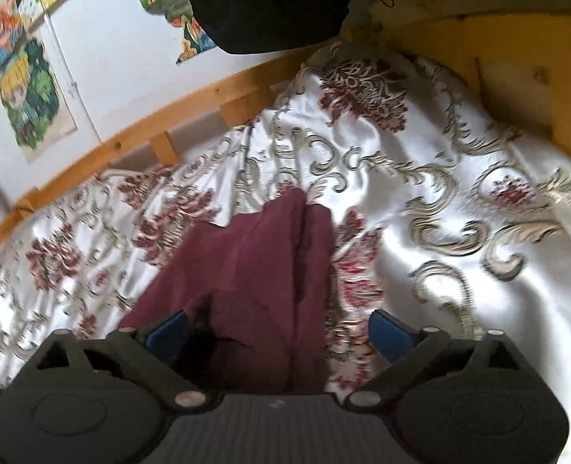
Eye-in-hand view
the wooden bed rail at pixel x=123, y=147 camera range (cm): 65.8
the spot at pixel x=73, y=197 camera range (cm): 63.3
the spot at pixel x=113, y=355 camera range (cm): 6.9
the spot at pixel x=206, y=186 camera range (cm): 49.2
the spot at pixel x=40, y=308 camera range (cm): 42.3
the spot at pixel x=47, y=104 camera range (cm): 61.9
